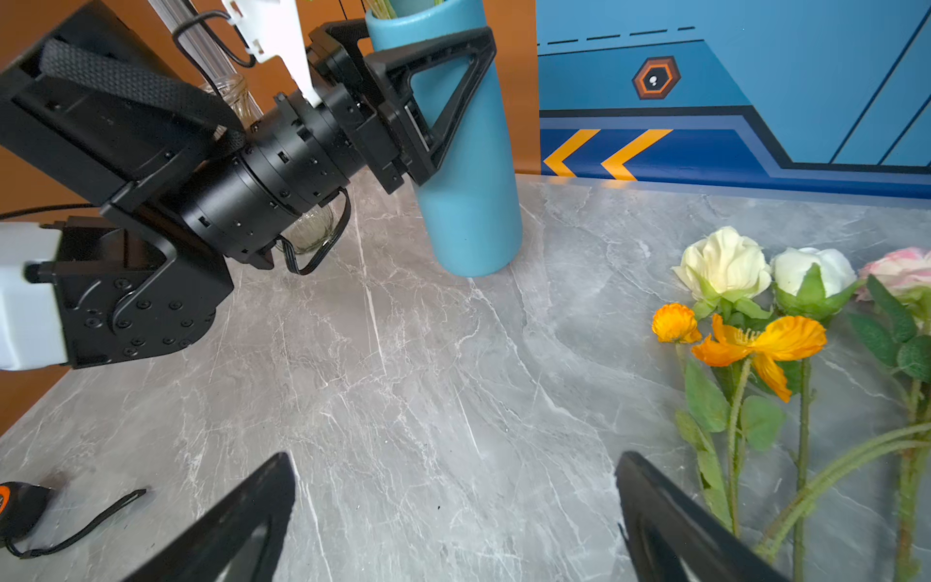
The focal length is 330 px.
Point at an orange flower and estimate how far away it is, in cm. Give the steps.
Position in the image: (674, 320)
Edges: (676, 342), (677, 303)
Size in pixels = √((677 − 676)² + (342 − 303)²) = 39 px
Actual size ≈ 3.3 cm
Distance = focal length × actual size ÷ size in pixels = 330 × 3.3 ÷ 39 = 27.9 cm
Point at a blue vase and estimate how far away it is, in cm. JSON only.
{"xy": [470, 207], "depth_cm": 28.3}
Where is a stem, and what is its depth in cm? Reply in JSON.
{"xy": [745, 370], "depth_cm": 23.1}
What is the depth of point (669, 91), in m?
0.38
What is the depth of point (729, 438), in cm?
22.3
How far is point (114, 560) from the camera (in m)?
0.31
